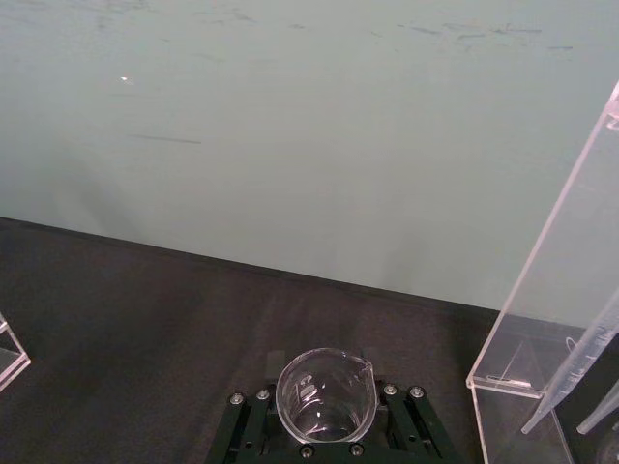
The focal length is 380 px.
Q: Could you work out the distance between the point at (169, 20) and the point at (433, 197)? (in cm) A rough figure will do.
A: 43 cm
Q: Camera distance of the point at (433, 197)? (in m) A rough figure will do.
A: 0.55 m
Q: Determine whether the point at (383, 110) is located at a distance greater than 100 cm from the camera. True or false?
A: False
